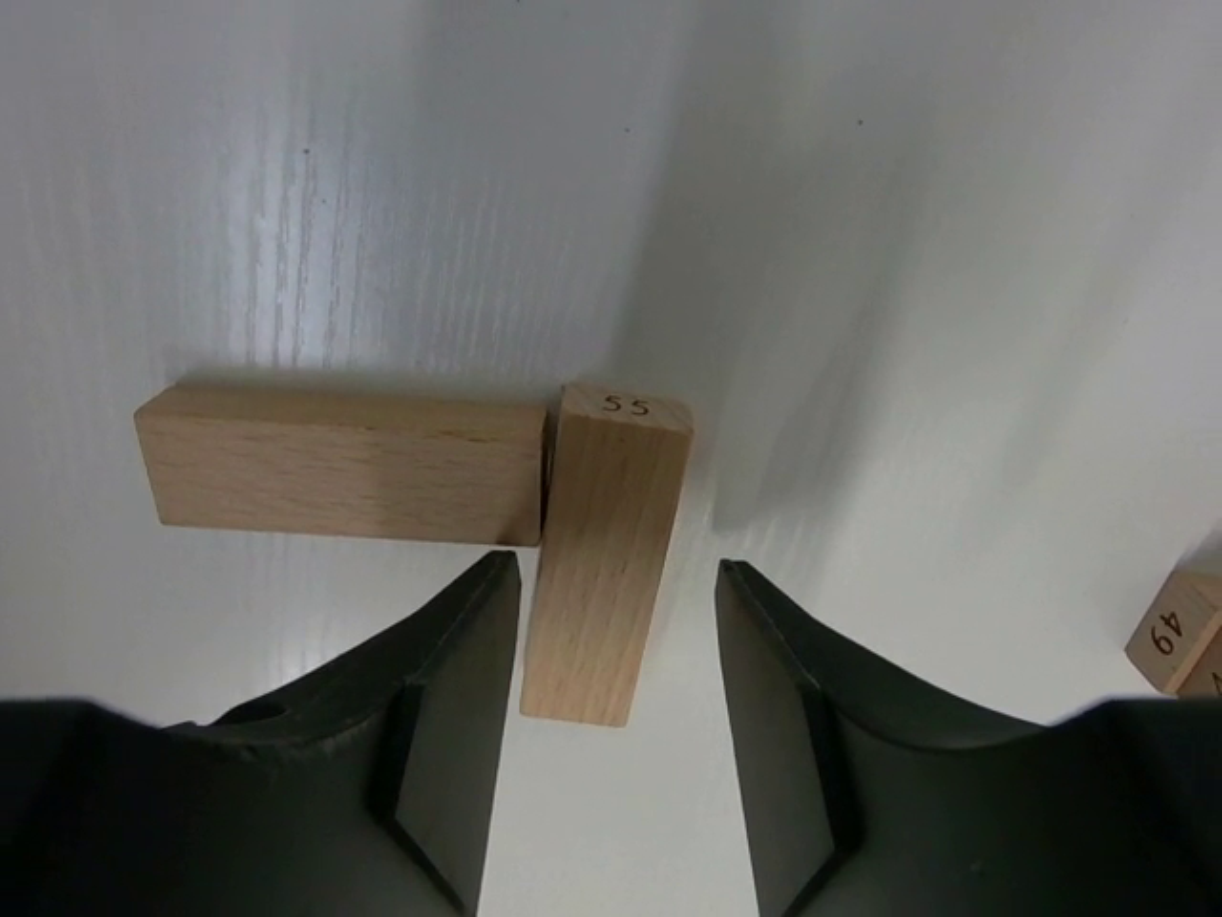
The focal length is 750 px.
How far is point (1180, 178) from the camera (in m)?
0.126
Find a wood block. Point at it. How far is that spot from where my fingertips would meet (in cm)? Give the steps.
Where the fingertips would meet: at (610, 577), depth ≈ 14.9 cm
Wood block: at (621, 444), depth ≈ 13.5 cm
Forward = object depth − fingertip depth = 13.5 − 14.9 = -1.4 cm
Right of the fingertips ≈ 0.2 cm
Down from the fingertips ≈ -2.6 cm
Total distance = √(forward² + right² + down²) = √((-1.4)² + 0.2² + (-2.6)²) = 3.0 cm
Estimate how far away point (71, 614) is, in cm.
16.9
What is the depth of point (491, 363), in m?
0.142
